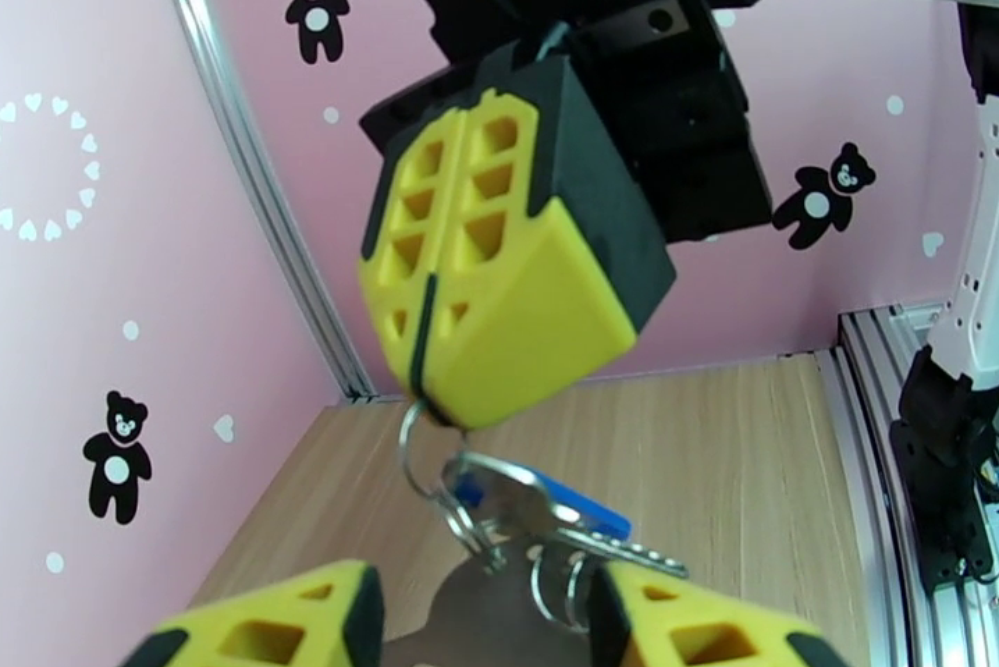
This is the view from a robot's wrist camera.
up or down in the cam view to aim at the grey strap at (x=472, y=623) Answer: down
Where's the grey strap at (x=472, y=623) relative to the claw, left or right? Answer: left
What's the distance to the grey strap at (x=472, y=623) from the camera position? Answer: about 453mm
